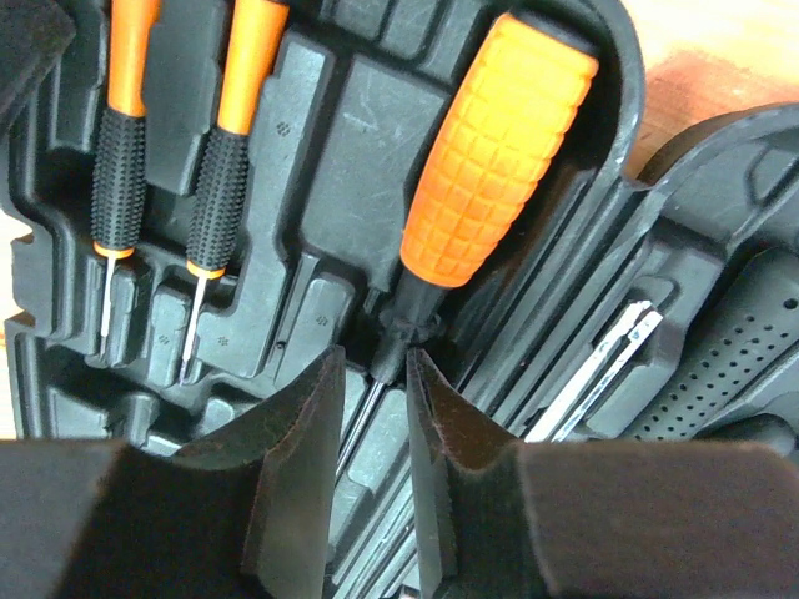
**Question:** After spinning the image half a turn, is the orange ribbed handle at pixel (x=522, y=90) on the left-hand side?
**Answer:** yes

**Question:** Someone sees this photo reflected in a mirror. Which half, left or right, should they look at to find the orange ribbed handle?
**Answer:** left

